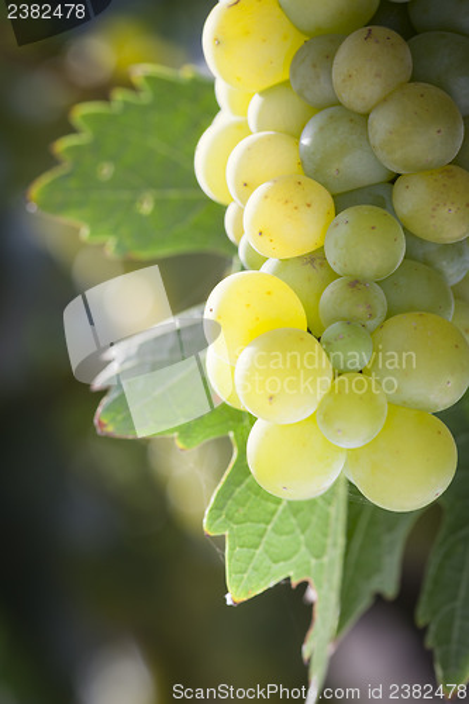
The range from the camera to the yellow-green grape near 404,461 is 17.5cm.
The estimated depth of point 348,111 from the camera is 18.6cm.
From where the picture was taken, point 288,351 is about 17.3cm away.
